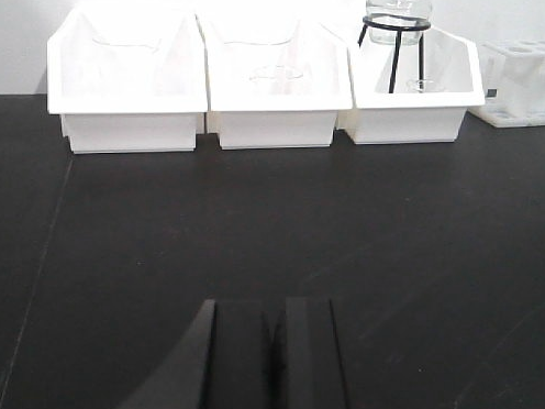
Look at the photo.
farther from camera: point x=518, y=145 or point x=380, y=328? Answer: Point x=518, y=145
Measure the straight-line distance from point x=518, y=145 to point x=529, y=32. In inches, please. Answer: Approx. 11.3 inches
Who's farther from the camera here, point x=131, y=268 or point x=459, y=185? Answer: Point x=459, y=185
